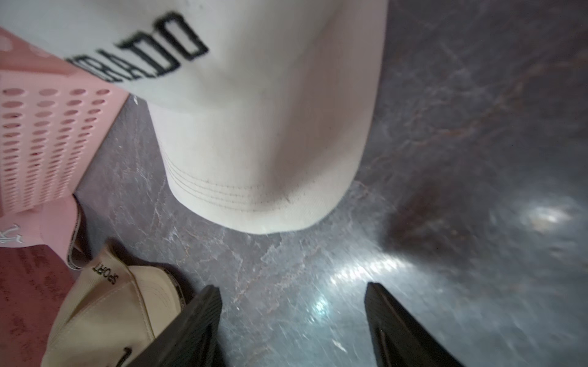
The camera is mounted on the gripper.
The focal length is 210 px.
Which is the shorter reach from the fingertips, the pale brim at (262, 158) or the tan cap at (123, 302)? the pale brim
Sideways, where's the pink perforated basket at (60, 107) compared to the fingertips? left 18.0 cm
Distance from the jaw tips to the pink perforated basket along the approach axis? 10.2 cm
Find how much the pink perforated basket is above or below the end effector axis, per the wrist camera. up 6.3 cm
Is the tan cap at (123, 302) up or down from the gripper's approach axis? down
